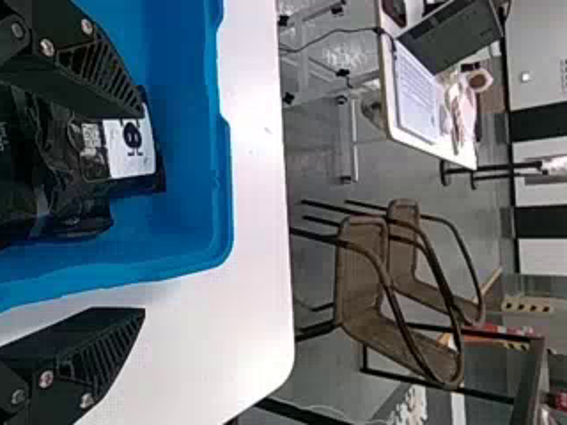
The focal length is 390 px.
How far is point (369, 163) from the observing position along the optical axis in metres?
2.58

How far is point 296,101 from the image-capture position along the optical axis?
4.178ft

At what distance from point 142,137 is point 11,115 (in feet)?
0.29

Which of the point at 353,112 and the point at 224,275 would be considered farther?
the point at 353,112

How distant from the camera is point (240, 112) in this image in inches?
17.66

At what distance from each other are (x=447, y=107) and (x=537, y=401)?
1.16 meters

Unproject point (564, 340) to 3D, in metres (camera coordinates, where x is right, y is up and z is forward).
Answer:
(4.152, -1.902, 5.701)

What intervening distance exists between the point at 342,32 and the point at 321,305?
1.65 m

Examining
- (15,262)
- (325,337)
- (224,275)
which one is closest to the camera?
(15,262)

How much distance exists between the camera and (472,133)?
1796 millimetres

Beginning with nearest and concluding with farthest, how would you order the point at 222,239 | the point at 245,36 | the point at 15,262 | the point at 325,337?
1. the point at 15,262
2. the point at 222,239
3. the point at 245,36
4. the point at 325,337

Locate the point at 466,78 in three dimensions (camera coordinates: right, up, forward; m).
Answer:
(0.834, 0.610, 1.749)

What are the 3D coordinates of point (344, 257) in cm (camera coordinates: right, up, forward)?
(21.1, -15.6, 133.5)

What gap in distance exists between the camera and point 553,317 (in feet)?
19.23

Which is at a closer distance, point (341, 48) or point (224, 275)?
point (224, 275)

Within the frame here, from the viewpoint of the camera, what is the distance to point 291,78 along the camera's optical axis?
6.209ft

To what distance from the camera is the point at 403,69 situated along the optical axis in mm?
1064

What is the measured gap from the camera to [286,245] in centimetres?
50.5

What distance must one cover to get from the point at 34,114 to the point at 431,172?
12.838 ft

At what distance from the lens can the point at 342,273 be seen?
134.0cm

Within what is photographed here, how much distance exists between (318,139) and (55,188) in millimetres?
1918

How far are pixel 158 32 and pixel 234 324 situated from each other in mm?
303

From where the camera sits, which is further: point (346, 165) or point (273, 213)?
point (346, 165)
